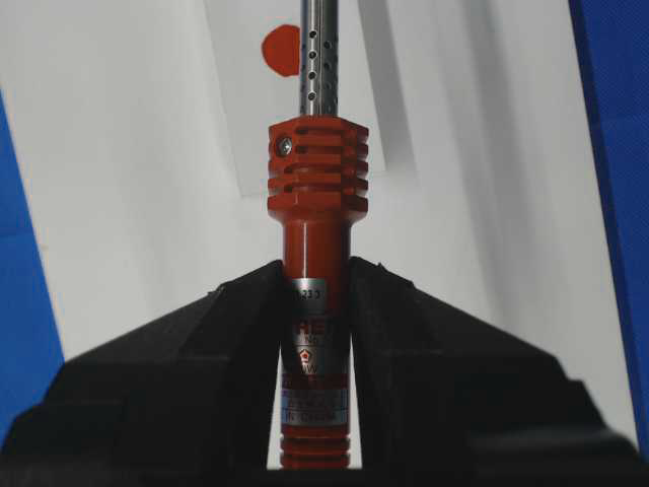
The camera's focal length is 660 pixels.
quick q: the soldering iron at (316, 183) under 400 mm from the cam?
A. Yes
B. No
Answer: A. Yes
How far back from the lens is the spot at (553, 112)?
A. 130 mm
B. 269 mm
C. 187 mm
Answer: B. 269 mm
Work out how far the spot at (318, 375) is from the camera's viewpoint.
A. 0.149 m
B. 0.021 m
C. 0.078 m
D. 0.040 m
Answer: A. 0.149 m
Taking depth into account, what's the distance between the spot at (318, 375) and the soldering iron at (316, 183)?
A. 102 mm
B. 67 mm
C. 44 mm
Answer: C. 44 mm
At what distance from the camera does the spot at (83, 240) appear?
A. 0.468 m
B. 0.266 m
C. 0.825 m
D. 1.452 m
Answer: B. 0.266 m
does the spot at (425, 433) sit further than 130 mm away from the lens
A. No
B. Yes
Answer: A. No
